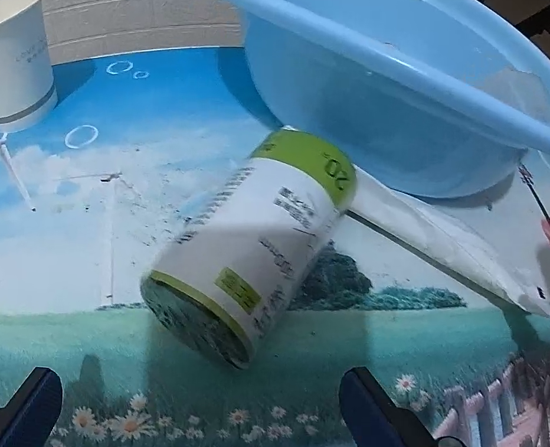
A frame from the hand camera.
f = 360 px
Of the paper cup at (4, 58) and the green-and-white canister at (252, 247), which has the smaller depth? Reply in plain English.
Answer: The green-and-white canister sits closer.
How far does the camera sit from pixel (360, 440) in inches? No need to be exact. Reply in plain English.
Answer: Somewhere near 4 inches.
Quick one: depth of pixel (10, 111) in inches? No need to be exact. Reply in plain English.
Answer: It's about 7 inches away.
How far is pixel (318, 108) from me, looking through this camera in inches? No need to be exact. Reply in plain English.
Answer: Estimated at 7 inches.
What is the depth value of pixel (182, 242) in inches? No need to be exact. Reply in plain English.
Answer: Pixel (182, 242) sits about 4 inches away.
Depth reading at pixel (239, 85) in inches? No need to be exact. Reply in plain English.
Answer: Depth: 9 inches.
